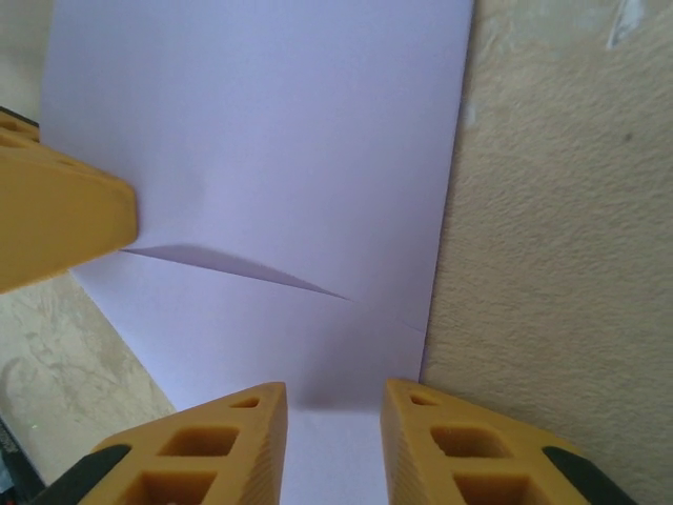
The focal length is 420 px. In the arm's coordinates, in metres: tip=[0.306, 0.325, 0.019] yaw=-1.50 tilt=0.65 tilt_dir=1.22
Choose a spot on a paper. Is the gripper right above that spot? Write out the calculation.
Paper: at (279, 132)
Where the gripper would land: (350, 388)
Gap right in the image ≈ -0.018 m
Gap up in the image ≈ 0.059 m
Image right, in the arm's axes = (cos(yaw), sin(yaw)) = (cos(-1.50), sin(-1.50)) = (0.071, -0.997)
Image up, in the arm's axes = (-sin(yaw), cos(yaw)) = (0.997, 0.071)
Move = gap right × image right + gap up × image up = -0.018 × (0.071, -0.997) + 0.059 × (0.997, 0.071) = (0.058, 0.022) m
Goal = tip + move = (0.306, 0.325) + (0.058, 0.022) = (0.364, 0.347) m
Length of the move = √(0.058² + 0.022²) = 0.062 m
Lined up (within 0.02 m)? 0.062 ≥ 0.02, so no
